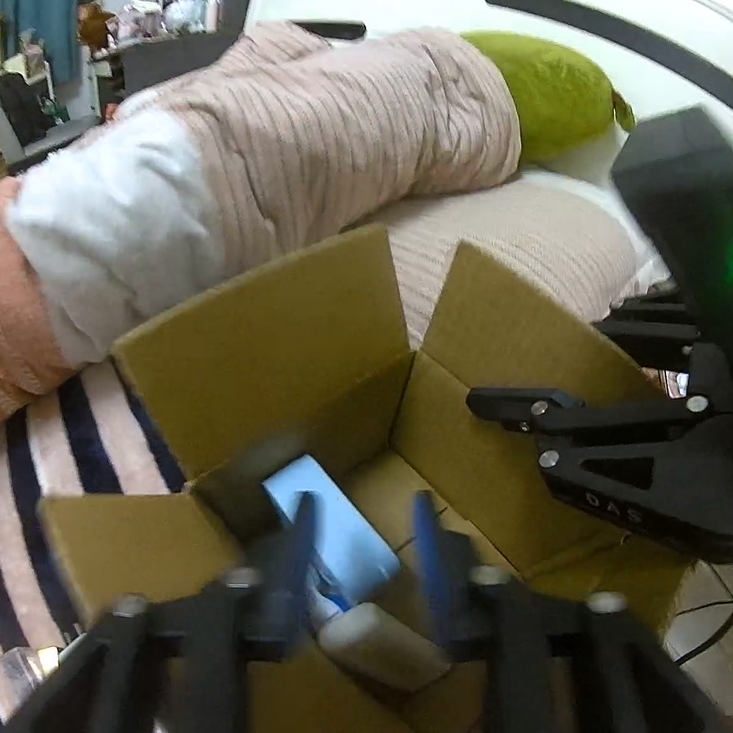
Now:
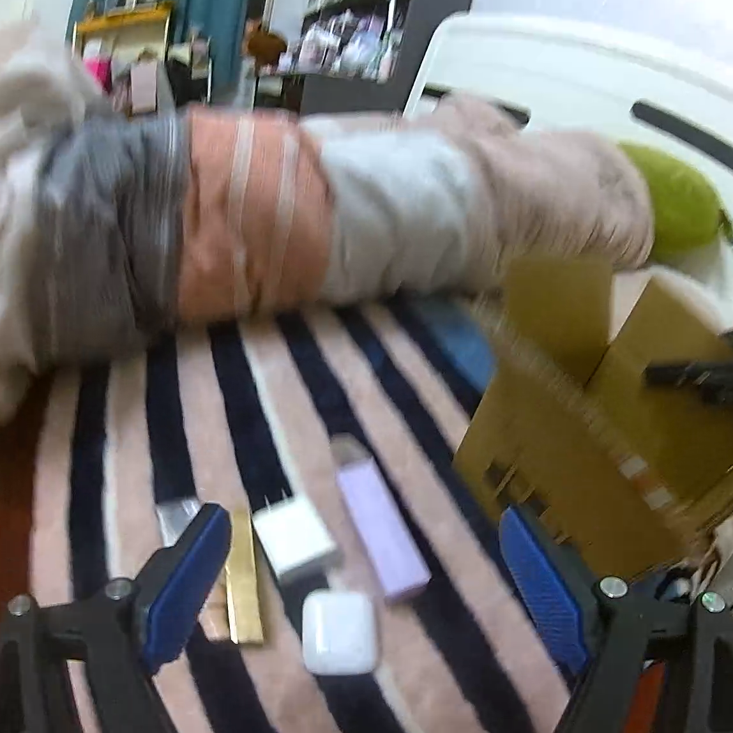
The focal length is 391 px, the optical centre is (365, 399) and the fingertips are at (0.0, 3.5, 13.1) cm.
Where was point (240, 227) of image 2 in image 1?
out of view
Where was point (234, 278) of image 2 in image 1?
out of view
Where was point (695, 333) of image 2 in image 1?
[549, 324]
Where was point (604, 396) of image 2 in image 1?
[421, 429]
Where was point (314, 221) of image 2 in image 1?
[21, 301]
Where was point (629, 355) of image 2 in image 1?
[447, 368]
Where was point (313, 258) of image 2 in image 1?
[38, 339]
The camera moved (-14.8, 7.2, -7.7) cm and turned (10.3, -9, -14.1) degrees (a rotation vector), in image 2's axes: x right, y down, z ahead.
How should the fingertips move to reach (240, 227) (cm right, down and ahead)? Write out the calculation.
Match in image 1: out of view, so can't triangulate
Depth ≈ 29.9 cm
Right of the camera ≈ -10.7 cm
Down from the camera ≈ -14.7 cm
Offset = (right, down, depth) − fingertips = (-10.7, -14.7, 29.9) − (0.0, 3.5, 13.1) = (-10.7, -18.2, 16.8) cm
Between the fingers? no
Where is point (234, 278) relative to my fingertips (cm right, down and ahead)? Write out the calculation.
Match in image 1: out of view, so can't triangulate
Depth ≈ 32.6 cm
Right of the camera ≈ -11.8 cm
Down from the camera ≈ -10.9 cm
Offset = (right, down, depth) − fingertips = (-11.8, -10.9, 32.6) − (0.0, 3.5, 13.1) = (-11.8, -14.4, 19.5) cm
Between the fingers? no
